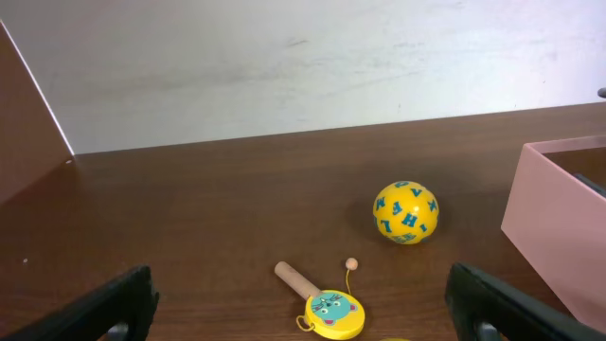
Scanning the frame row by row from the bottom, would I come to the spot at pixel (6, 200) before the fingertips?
No.
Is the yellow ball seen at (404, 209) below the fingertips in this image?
No.
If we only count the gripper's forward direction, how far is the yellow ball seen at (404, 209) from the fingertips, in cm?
19.4 cm.
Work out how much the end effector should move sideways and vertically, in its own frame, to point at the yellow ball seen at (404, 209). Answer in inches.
4.0 in right, then 4.0 in down.
